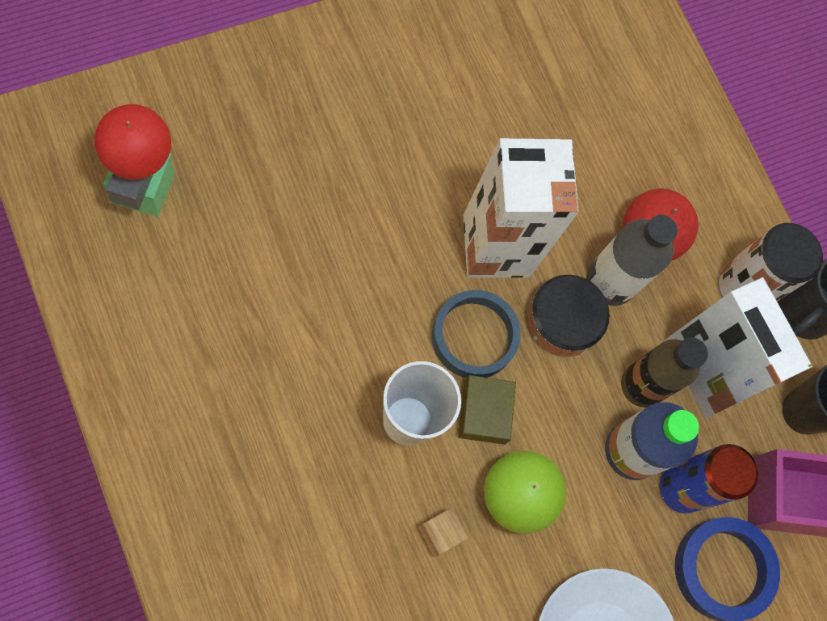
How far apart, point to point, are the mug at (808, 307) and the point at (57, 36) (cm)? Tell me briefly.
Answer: The distance separating the mug at (808, 307) and the point at (57, 36) is roughly 143.2 centimeters.
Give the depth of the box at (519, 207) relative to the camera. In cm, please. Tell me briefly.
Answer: The camera sees the box at (519, 207) at a depth of 102.0 centimeters.
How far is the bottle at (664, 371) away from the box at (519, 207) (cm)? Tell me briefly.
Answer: The box at (519, 207) lies at a distance from the bottle at (664, 371) of about 22.6 centimeters.
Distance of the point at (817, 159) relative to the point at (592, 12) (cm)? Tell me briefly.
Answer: Straight-line distance, the point at (592, 12) to the point at (817, 159): 99.3 centimeters.
